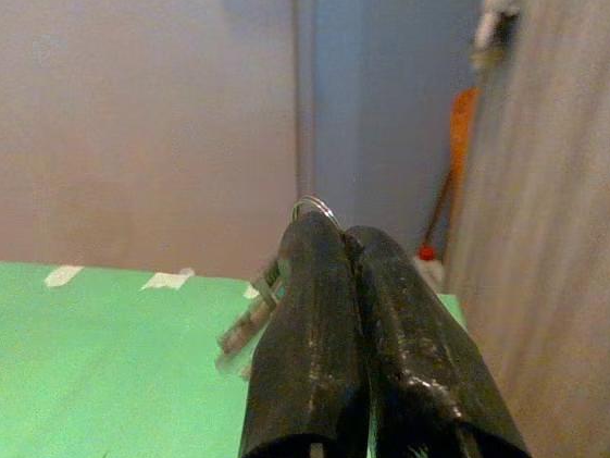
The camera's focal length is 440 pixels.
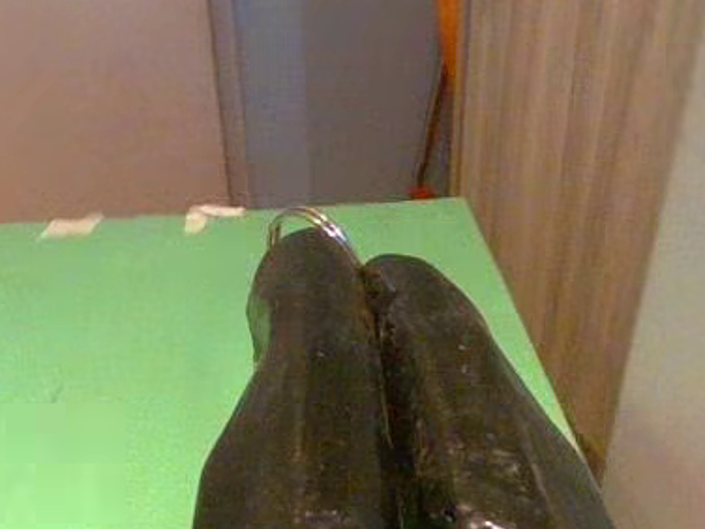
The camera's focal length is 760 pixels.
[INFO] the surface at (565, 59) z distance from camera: 65 centimeters
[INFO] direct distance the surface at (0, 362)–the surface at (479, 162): 55 centimeters
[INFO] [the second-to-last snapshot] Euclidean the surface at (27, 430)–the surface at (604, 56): 58 centimeters
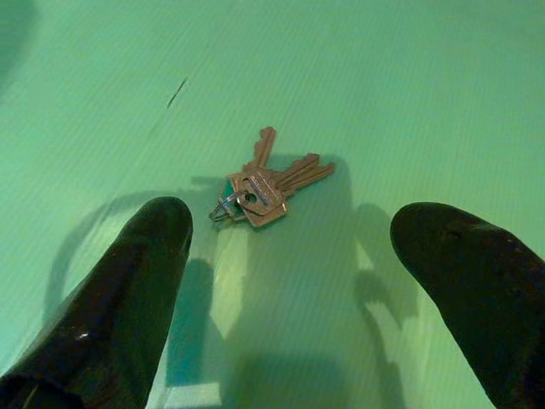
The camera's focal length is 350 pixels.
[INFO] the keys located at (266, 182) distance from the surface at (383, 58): 10 centimeters
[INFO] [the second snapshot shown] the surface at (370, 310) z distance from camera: 8 centimeters
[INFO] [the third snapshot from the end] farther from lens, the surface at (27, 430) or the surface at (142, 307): The surface at (142, 307)
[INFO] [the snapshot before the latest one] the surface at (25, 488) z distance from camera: 38 centimeters
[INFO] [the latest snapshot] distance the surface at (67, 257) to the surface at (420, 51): 21 centimeters
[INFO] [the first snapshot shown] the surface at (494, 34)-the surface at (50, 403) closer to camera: The surface at (50, 403)
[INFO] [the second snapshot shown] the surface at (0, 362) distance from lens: 48 centimeters
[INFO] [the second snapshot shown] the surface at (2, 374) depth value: 47 centimeters
